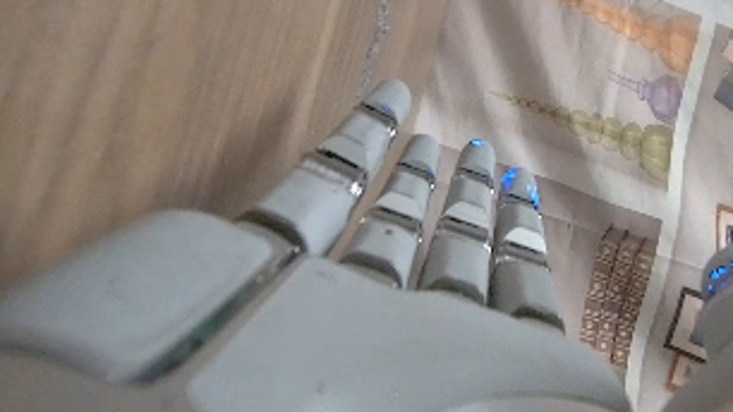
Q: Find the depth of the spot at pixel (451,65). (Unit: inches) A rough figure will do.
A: 22
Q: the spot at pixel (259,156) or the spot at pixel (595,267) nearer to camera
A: spot at pixel (259,156)
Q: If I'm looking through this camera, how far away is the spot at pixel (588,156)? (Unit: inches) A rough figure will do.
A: 20
